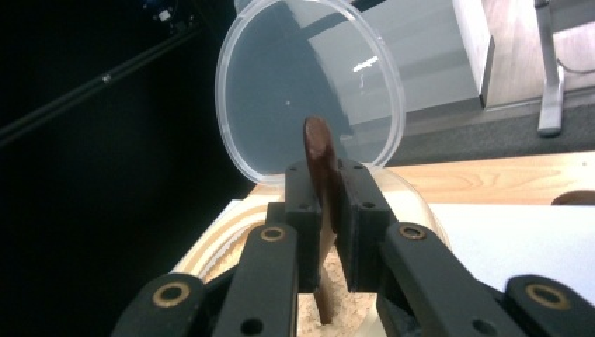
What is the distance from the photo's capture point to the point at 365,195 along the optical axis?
0.083m

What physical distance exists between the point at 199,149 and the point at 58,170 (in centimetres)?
50.1

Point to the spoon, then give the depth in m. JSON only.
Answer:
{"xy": [322, 150], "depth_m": 0.089}

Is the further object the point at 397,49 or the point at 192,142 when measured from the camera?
the point at 397,49

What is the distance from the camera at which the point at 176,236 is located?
1.226 meters

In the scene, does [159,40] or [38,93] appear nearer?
[38,93]

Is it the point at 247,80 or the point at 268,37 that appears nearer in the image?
the point at 268,37

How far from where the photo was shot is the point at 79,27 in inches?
40.07

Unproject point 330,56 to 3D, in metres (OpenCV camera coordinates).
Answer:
(0.020, -0.065, 0.179)

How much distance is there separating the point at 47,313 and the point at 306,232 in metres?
1.205

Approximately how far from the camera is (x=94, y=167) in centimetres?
102.3

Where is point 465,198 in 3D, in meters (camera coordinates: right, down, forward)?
(0.203, 0.037, 0.366)

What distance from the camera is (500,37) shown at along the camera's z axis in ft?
6.883

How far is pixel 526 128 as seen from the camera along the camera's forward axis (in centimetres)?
134.0

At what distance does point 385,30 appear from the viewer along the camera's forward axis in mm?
1559

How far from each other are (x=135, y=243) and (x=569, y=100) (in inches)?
74.68

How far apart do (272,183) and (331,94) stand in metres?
0.093

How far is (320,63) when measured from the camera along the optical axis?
0.186 meters
